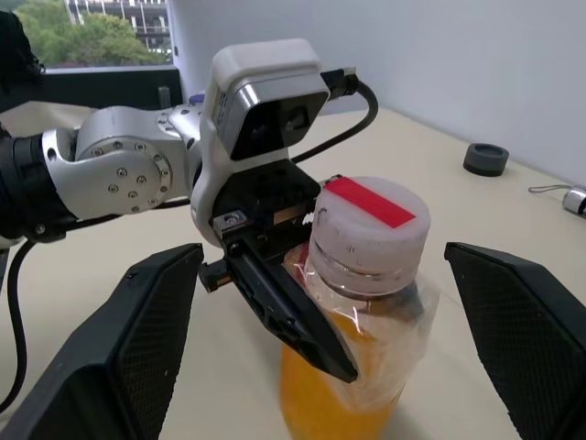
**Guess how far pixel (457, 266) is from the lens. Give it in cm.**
around 9.7 centimetres

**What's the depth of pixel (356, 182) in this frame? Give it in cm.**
around 15.5 centimetres

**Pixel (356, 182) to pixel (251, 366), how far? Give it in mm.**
around 198 millimetres

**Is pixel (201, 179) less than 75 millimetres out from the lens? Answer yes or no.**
no

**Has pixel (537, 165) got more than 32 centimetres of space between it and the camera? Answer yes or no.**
yes

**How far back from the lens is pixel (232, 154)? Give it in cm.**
around 16.2 centimetres

